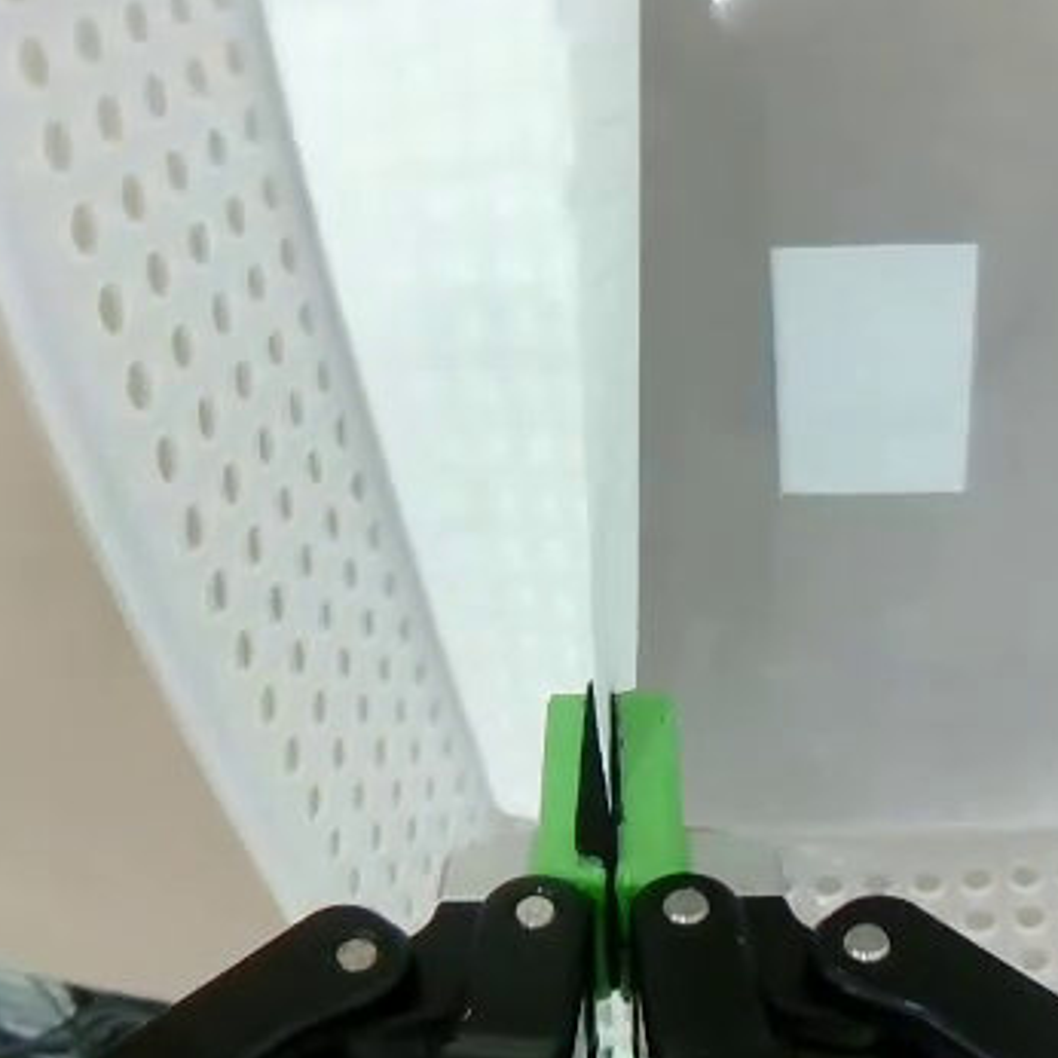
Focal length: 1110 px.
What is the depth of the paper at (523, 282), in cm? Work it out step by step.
Actual size: about 5.7 cm
Endpoints: (331, 282), (637, 282)
Size in the image = 637 - 331 = 306 px
Distance = focal length * actual size / size in the image = 1110 * 5.7 / 306 = 20.7 cm
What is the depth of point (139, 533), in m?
0.147
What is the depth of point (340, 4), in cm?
17.2
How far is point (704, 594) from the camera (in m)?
0.226
